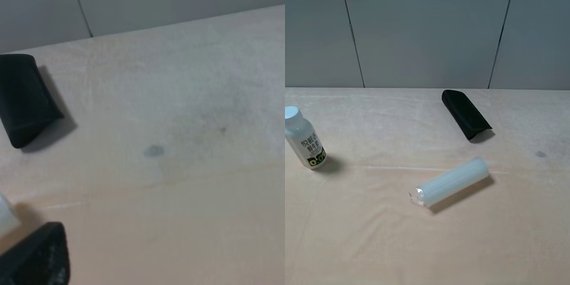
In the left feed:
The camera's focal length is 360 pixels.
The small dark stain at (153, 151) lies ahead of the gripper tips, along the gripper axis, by 33 cm.
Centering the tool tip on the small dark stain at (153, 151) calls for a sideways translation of 5 cm to the left.
